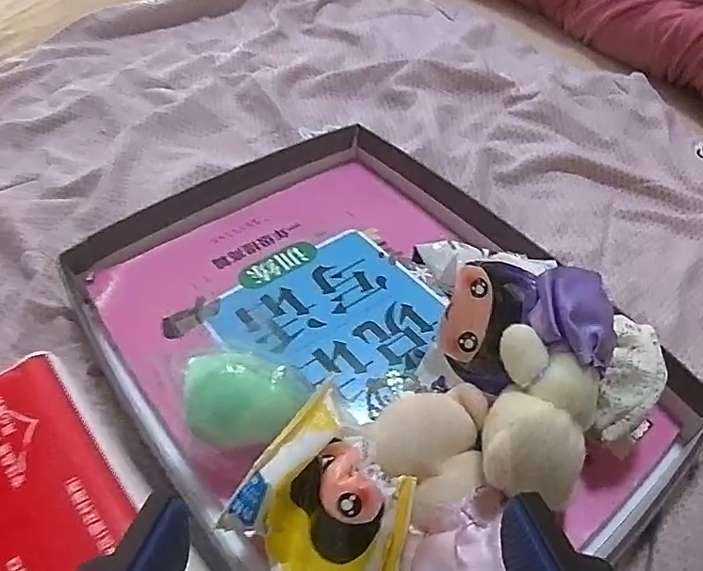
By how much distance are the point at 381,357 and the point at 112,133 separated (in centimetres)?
31.6

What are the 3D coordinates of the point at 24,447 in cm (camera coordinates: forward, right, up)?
(17.1, -11.3, -5.3)

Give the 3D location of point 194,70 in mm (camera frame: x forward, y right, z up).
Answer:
(520, -150, 211)

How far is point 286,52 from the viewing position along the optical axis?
0.54m

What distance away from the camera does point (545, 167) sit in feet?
1.33

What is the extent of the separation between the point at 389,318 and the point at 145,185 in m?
0.21

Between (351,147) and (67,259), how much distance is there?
210 mm

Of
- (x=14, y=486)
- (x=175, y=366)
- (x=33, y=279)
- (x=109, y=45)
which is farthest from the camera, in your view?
(x=109, y=45)

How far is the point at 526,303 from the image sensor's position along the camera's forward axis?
24.2 cm

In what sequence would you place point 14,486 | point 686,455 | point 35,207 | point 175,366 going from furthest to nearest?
point 35,207, point 175,366, point 686,455, point 14,486

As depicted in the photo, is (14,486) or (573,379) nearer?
(14,486)

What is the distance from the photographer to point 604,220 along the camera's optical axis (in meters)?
0.37

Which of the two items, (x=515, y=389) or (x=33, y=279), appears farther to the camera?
(x=33, y=279)

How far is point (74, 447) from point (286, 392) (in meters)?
0.09

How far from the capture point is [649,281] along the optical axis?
1.085ft

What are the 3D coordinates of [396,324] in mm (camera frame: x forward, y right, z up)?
(314, 24, -21)

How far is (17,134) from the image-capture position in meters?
0.46

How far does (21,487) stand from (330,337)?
180 millimetres

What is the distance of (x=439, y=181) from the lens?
362 millimetres

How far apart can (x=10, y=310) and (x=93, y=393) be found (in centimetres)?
10.2

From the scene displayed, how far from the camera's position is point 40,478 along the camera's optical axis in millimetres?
163

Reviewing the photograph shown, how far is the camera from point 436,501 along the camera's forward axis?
0.21m

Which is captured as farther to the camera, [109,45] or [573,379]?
[109,45]
